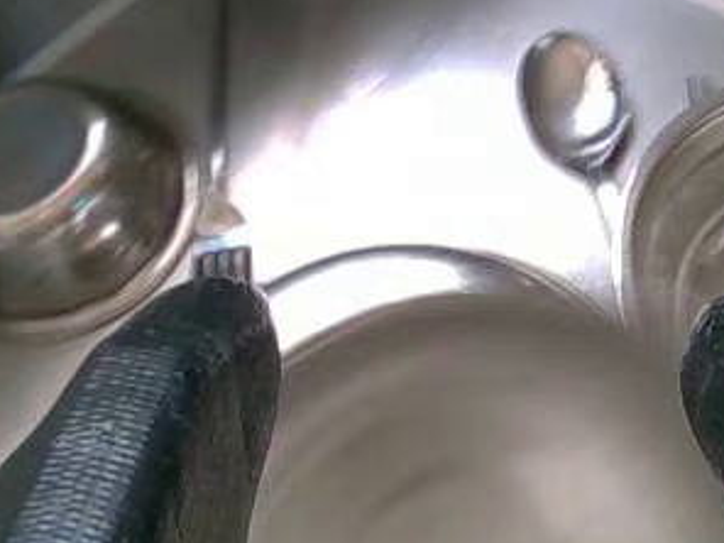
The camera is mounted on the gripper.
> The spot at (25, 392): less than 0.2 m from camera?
nope
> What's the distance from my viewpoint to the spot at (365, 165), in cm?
38.7 cm
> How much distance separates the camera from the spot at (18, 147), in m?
0.379 m
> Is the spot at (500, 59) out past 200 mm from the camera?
yep
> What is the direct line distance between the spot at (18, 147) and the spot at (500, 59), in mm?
190 mm
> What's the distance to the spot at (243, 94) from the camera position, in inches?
16.3 in
